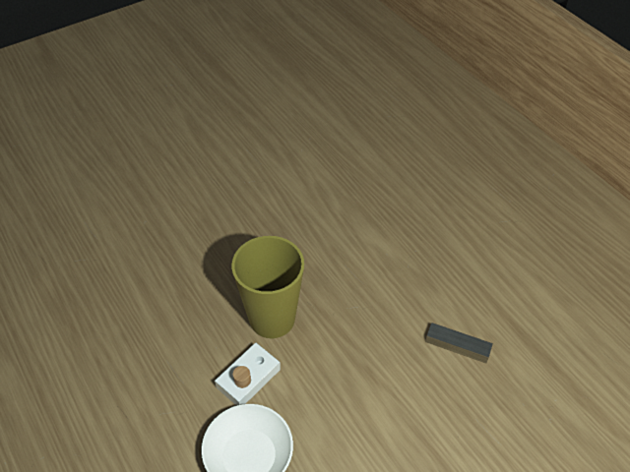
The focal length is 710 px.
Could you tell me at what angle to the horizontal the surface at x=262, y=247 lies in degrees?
Approx. 84°.

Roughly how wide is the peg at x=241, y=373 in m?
Approx. 0.018 m.

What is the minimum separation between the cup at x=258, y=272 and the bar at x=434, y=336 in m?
Approx. 0.150 m.

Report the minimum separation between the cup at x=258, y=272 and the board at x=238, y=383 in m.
Approx. 0.016 m.

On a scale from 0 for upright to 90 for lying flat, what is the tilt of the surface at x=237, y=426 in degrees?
Approx. 44°.

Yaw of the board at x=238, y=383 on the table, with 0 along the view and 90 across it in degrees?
Approx. 41°.

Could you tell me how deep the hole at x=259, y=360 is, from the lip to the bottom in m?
Approx. 0.010 m.

